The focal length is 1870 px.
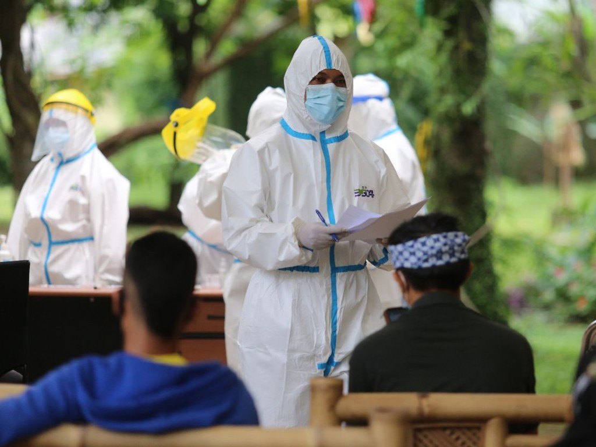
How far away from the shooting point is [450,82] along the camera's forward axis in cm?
1492

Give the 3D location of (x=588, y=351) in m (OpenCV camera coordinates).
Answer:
(0.75, 0.33, 4.86)

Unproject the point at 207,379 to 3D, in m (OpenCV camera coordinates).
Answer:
(-0.16, 0.28, 3.37)

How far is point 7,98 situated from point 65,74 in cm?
545

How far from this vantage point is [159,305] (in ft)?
11.9

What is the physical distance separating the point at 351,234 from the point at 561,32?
15.5 m

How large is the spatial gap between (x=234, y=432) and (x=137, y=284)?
1.92 ft

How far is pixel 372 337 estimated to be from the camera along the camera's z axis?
4465 millimetres

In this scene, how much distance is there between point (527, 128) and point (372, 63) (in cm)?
714

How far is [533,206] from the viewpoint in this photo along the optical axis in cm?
3019

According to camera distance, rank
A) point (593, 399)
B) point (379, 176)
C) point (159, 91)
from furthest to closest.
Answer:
point (159, 91) > point (379, 176) > point (593, 399)

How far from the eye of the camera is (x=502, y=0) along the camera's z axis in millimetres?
19453

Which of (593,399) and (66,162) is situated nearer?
(593,399)

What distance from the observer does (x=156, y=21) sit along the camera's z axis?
77.1 feet

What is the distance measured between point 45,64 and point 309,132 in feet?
42.9

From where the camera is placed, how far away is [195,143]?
10.9 meters

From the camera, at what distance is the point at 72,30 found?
1877 cm

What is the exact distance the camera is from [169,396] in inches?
127

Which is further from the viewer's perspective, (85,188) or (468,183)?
(468,183)

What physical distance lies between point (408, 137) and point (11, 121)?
27.6ft

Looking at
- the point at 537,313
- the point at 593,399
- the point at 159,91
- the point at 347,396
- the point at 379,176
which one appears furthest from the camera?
the point at 159,91

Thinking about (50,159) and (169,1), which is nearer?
(50,159)

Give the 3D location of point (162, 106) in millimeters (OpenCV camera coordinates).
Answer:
(-1975, -1703, 27297)
